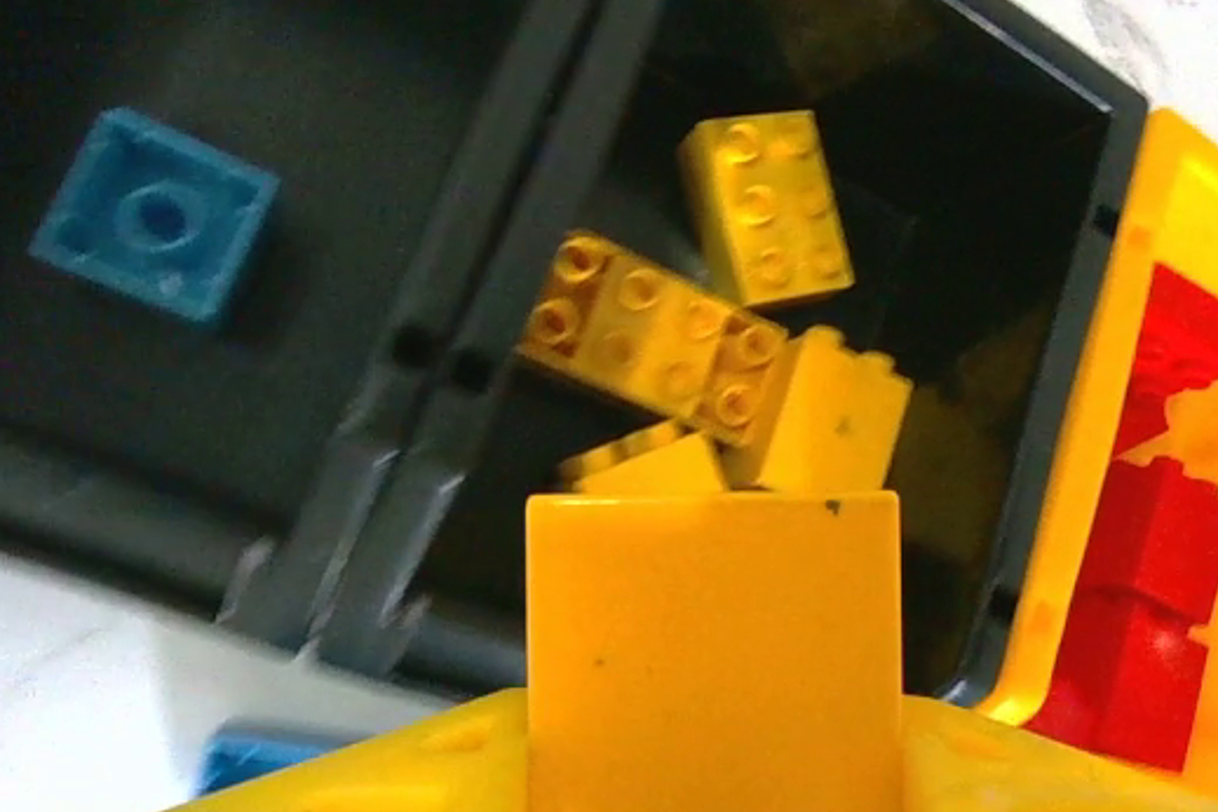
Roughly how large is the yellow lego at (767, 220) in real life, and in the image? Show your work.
Physical size ≈ 4.7 cm
Opposite edges: (742, 117), (787, 302)
Size in pixels = sqrt((787 - 742)^2 + (302 - 117)^2) = 190 px
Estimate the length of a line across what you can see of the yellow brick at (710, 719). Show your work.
Physical size ≈ 3.2 cm
Opposite edges: (528, 722), (899, 716)
Size in pixels = sqrt((899 - 528)^2 + (722 - 716)^2) = 371 px
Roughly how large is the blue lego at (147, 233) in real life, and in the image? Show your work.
Physical size ≈ 3.3 cm
Opposite edges: (121, 291), (190, 140)
Size in pixels = sqrt((190 - 121)^2 + (291 - 140)^2) = 166 px
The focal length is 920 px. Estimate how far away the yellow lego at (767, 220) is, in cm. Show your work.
Distance = focal length * physical size / size in pixels = 920 * 4.7 / 190 = 22.8 cm
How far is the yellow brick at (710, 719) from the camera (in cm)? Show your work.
Distance = focal length * physical size / size in pixels = 920 * 3.2 / 371 = 7.9 cm
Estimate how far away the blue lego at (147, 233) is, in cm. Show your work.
Distance = focal length * physical size / size in pixels = 920 * 3.3 / 166 = 18.3 cm
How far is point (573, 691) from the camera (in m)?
0.080
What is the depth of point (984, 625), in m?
0.182
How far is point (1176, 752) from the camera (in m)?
0.256
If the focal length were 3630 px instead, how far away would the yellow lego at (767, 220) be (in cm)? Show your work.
Distance = focal length * physical size / size in pixels = 3630 * 4.7 / 190 = 89.8 cm
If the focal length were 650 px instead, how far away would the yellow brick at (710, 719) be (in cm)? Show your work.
Distance = focal length * physical size / size in pixels = 650 * 3.2 / 371 = 5.6 cm
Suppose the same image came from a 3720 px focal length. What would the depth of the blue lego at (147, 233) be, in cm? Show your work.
Distance = focal length * physical size / size in pixels = 3720 * 3.3 / 166 = 74.0 cm
